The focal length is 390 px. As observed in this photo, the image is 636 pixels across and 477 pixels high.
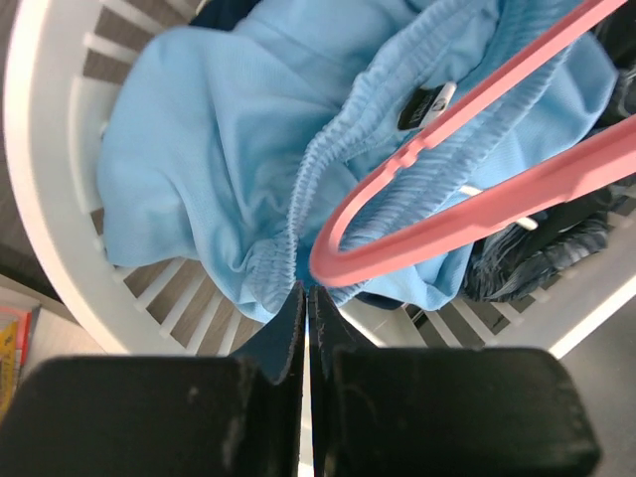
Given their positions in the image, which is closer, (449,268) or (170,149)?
(170,149)

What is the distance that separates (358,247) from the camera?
0.168 m

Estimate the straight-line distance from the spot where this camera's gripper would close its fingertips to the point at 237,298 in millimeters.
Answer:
90

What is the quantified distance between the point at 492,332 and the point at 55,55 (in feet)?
0.963

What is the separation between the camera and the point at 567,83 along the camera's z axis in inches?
8.56

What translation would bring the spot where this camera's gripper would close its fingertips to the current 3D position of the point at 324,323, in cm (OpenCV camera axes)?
(0.5, 0.3, -4.9)

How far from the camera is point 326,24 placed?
21.7cm

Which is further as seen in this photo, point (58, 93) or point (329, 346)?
point (58, 93)

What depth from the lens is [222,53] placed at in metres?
0.200

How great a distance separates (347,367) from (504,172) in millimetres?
232

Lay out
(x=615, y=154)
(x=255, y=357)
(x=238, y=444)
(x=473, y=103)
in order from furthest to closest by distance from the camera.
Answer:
(x=473, y=103) > (x=615, y=154) > (x=255, y=357) > (x=238, y=444)

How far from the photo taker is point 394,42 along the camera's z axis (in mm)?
191

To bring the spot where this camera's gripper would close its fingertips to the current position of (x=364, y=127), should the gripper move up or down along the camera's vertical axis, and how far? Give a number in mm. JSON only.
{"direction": "up", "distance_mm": 78}

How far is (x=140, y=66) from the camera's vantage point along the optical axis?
202 mm

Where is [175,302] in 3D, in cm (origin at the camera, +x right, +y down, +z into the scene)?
(-10.0, 4.3, 27.0)

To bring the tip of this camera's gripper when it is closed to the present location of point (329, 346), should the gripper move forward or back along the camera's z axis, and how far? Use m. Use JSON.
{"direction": "back", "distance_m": 0.064}

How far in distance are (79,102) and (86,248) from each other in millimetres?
77

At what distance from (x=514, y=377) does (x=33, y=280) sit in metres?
0.400

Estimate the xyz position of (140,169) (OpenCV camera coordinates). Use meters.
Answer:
(-0.091, -0.036, 0.197)

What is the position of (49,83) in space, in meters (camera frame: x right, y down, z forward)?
(-0.125, -0.073, 0.179)

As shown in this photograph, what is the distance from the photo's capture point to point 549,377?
0.034 metres

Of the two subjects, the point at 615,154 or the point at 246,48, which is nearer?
the point at 615,154

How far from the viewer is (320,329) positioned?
9.6 cm

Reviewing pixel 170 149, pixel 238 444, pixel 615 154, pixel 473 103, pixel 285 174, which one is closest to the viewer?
pixel 238 444

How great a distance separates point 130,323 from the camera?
22.1 centimetres

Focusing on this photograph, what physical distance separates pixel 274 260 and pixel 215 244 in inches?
1.50

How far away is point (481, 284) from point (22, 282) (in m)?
0.366
